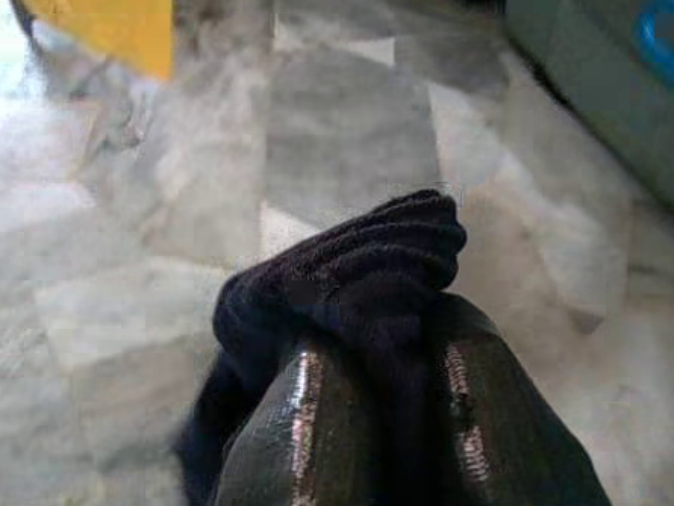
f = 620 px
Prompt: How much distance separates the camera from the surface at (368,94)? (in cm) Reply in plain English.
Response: Seen from the camera, the surface at (368,94) lies at a depth of 117.2 cm.

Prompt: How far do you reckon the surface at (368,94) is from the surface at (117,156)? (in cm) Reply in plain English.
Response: The estimated distance from the surface at (117,156) to the surface at (368,94) is 47.3 cm.

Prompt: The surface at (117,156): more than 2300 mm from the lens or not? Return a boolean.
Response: False

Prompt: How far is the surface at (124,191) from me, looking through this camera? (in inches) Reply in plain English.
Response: The surface at (124,191) is at a depth of 38.8 in.

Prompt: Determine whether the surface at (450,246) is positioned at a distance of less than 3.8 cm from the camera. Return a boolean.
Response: False

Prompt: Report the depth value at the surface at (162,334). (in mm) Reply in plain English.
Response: The camera sees the surface at (162,334) at a depth of 834 mm.

